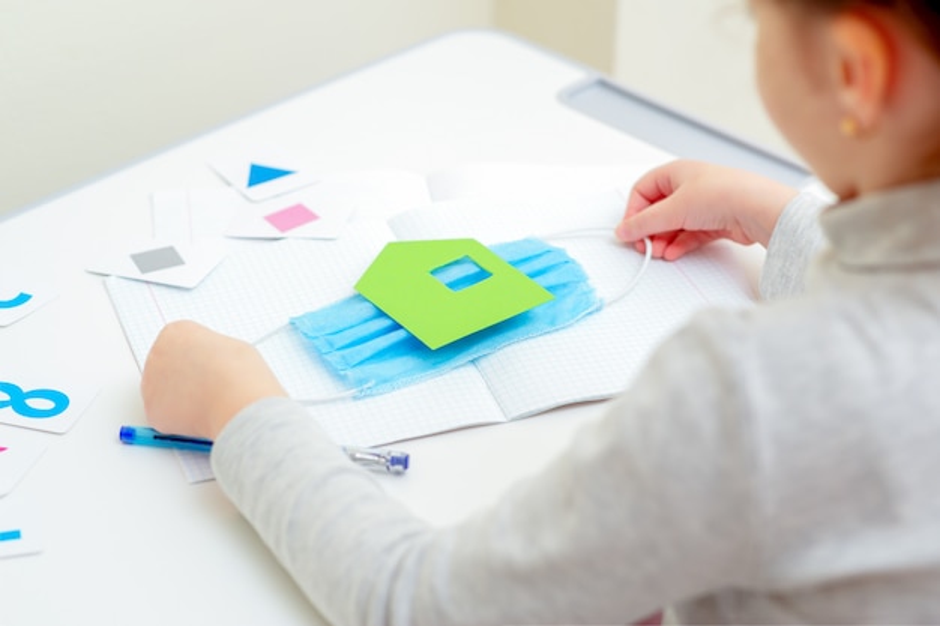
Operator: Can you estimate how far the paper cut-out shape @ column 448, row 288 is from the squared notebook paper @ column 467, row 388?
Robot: About 7.0 centimeters apart.
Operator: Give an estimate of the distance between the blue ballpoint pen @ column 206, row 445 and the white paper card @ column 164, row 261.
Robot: That's roughly 15.9 centimeters.
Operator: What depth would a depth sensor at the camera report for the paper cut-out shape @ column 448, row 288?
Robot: That's 95.2 centimeters.
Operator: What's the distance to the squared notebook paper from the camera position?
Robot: Roughly 90.6 centimeters from the viewpoint.
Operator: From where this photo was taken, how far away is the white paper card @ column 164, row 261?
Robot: Close to 99.0 centimeters.
